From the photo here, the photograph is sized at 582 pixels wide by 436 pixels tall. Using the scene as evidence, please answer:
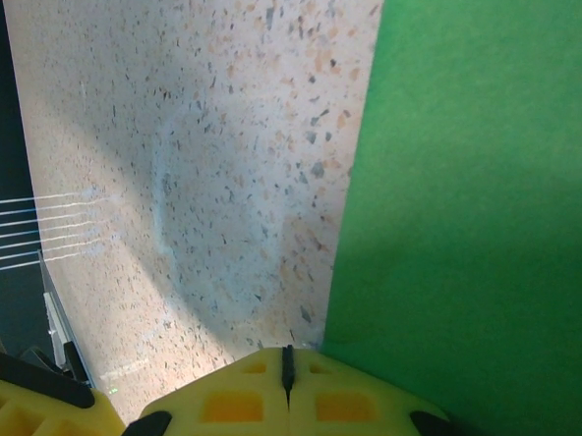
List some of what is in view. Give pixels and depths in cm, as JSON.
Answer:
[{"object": "paper", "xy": [470, 204], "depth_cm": 5.6}]

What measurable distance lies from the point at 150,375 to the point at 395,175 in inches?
7.79

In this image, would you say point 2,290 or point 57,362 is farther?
point 2,290

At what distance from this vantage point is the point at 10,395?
8.6cm

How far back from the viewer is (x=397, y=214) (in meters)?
0.066

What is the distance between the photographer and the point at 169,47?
0.412 feet

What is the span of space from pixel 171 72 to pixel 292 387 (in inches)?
4.17

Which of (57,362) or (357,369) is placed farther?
(57,362)

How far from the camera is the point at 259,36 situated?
0.293 ft

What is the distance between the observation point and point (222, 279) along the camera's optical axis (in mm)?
123

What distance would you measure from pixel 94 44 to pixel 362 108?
6.94 inches

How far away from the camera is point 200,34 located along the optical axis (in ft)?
0.359

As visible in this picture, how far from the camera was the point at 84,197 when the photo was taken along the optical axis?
27.1cm

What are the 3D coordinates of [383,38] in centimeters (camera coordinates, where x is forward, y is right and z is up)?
(6.3, 1.5, 2.9)

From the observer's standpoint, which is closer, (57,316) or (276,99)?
(276,99)

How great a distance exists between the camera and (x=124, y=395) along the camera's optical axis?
0.277 metres

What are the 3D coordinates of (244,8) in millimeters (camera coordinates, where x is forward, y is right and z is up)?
(92, -11, 50)

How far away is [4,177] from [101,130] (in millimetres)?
433
